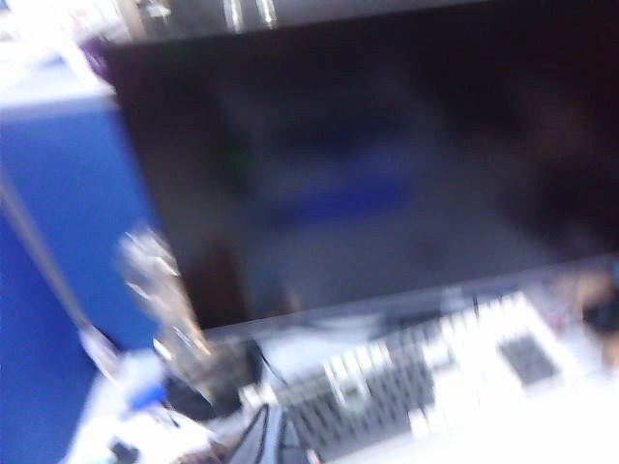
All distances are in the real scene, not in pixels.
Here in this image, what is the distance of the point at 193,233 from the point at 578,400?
1.793ft

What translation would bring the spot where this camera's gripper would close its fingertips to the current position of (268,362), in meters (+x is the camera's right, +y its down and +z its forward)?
(-0.066, 0.159, 0.575)

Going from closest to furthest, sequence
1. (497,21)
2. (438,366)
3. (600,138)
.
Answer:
(497,21)
(600,138)
(438,366)

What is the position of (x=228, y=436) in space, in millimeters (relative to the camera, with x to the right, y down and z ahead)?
(-116, 265, 575)

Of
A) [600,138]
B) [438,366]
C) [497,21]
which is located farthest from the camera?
[438,366]

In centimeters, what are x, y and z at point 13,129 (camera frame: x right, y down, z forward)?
(-33.5, -11.5, 48.4)

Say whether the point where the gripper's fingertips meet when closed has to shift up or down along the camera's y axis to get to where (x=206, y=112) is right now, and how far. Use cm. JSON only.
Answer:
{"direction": "up", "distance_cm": 13.1}

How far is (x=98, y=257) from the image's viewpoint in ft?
1.97

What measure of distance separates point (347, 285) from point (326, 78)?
222 millimetres

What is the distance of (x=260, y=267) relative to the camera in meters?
0.44

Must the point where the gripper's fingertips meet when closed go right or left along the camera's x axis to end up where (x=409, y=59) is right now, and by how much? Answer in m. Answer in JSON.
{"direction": "right", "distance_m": 0.083}

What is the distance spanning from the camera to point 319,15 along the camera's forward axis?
1.047 ft

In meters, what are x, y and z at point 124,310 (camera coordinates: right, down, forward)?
(-0.291, 0.117, 0.663)

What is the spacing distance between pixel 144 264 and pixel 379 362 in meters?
0.34

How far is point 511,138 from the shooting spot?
411mm

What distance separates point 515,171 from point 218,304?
32.6 centimetres

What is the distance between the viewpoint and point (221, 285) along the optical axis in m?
0.44

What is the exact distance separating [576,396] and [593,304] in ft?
0.47

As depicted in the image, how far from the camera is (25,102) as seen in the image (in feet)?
1.55

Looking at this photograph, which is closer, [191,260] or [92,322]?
[191,260]

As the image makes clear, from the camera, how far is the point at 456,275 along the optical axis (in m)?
0.50

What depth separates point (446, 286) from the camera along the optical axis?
0.51 metres

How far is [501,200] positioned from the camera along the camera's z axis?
0.45 m

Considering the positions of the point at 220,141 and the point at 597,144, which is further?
the point at 597,144

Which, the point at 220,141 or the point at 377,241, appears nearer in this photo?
the point at 220,141

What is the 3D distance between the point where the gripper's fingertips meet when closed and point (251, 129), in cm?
28.9

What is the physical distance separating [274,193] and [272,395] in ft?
1.09
